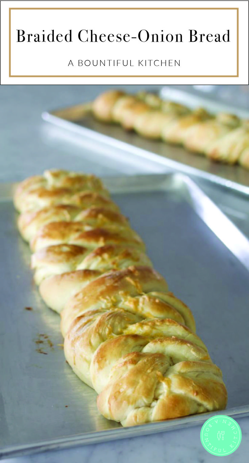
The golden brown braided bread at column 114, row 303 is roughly 12 cm across.
